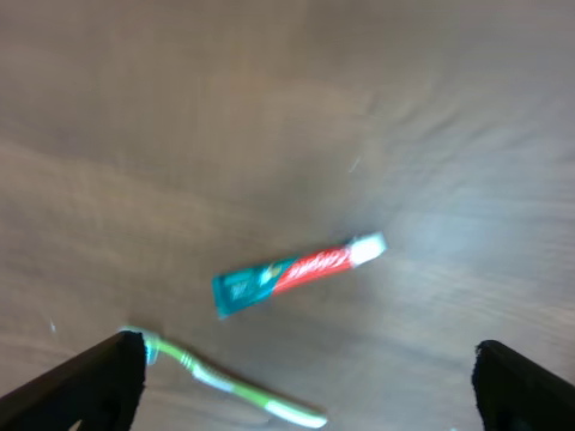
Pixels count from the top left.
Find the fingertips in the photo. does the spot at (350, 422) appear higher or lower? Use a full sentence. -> The spot at (350, 422) is lower in the photo.
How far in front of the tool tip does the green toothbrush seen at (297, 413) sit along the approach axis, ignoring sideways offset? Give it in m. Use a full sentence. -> In the pointing direction, the distance still to close between the jaws and the green toothbrush seen at (297, 413) is 0.15 metres.
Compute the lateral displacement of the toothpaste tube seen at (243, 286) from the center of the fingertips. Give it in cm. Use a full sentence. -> To line the gripper up with the toothpaste tube seen at (243, 286), it needs to move 6 centimetres left.
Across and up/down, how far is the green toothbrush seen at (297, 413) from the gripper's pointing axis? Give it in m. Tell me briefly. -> Move 0.01 metres left and 0.22 metres down.
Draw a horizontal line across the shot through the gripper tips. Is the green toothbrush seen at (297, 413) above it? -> No.
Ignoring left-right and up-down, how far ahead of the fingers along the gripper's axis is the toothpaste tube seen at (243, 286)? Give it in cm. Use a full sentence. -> Looking down the gripper's axis, the fingertips are behind the toothpaste tube seen at (243, 286) by 20 centimetres.
